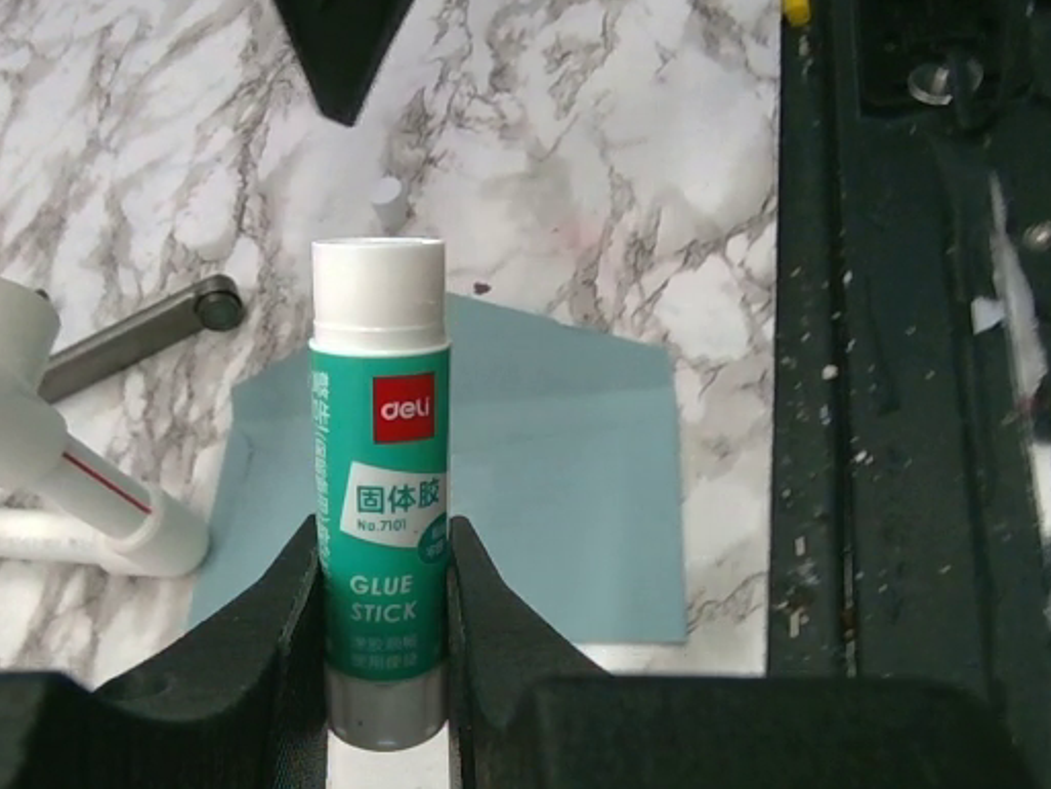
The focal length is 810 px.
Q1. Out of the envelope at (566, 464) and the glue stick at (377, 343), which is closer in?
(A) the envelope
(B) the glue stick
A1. (B) the glue stick

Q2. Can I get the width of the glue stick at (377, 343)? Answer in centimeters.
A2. 1.7 cm

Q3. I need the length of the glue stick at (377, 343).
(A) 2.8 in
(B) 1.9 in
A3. (A) 2.8 in

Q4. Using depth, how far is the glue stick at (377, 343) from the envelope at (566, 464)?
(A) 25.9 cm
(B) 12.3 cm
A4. (A) 25.9 cm

